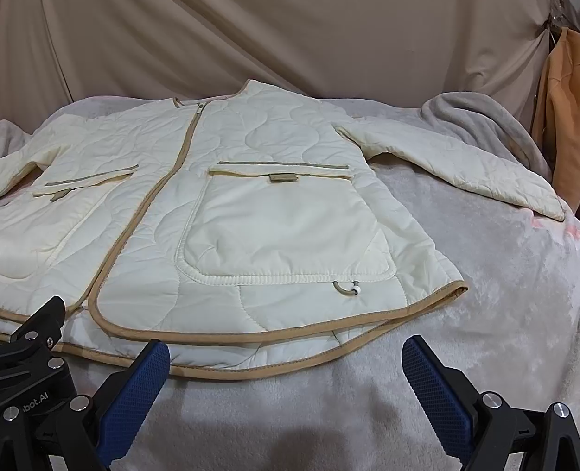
Q: Where along the depth axis is the spot at (158, 425), counting from the camera?
A: approximately 0.109 metres
Q: Is the spot at (430, 212) set back farther from the camera than the spot at (207, 255)?
A: yes
Q: Say which is nearer to the lens: the spot at (529, 307) or the spot at (343, 19).
A: the spot at (529, 307)
Q: The spot at (117, 82) or the spot at (222, 326): which one is farther away from the camera?
A: the spot at (117, 82)
Q: What's the spatial distance between the spot at (158, 425) and the spot at (343, 19)?
A: approximately 0.717 metres
